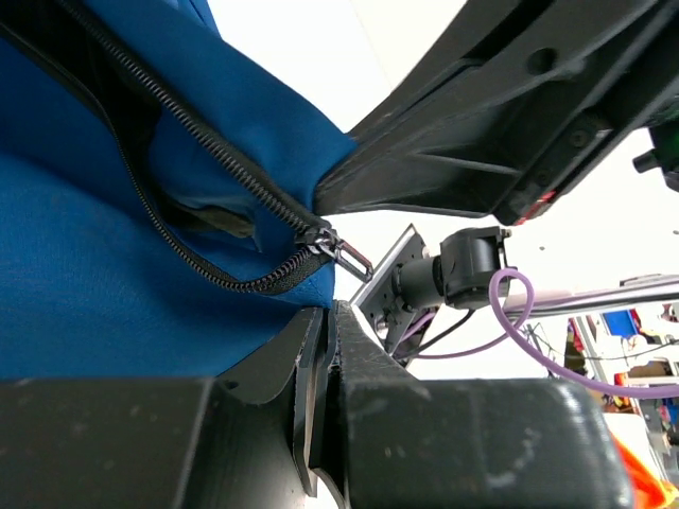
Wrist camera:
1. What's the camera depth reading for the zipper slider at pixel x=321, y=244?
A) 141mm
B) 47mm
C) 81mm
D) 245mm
A) 141mm
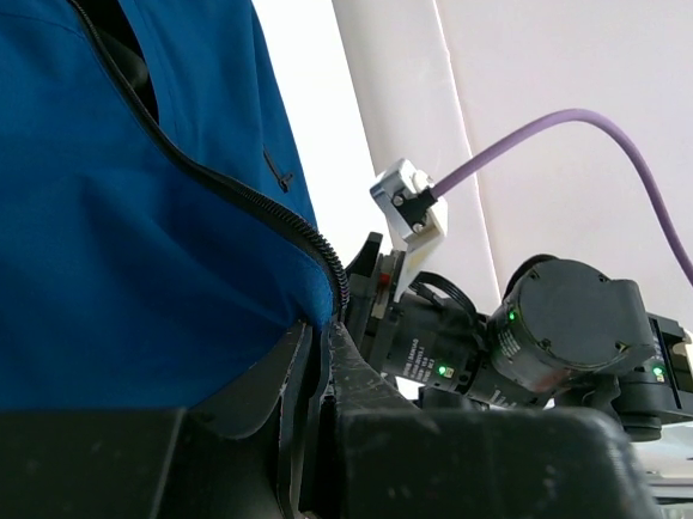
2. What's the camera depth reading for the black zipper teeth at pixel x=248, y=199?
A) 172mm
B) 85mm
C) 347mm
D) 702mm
A) 172mm
